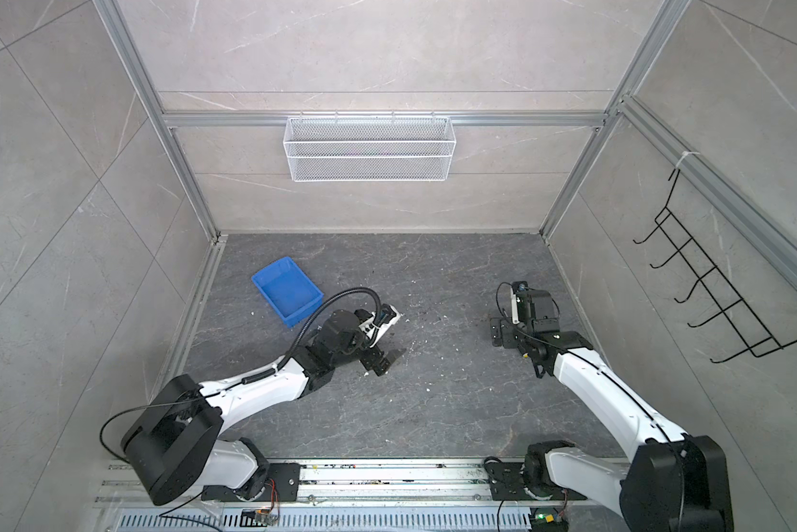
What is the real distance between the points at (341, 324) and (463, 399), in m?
0.433
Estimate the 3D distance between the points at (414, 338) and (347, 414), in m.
0.271
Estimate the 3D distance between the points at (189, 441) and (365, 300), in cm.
67.7
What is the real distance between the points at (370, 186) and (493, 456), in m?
0.810
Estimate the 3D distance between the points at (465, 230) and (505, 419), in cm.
66.0
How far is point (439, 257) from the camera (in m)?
1.167
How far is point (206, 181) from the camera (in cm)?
111.5
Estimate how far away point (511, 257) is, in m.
1.170
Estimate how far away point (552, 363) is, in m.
0.595
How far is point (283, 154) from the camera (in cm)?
88.9
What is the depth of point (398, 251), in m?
1.187
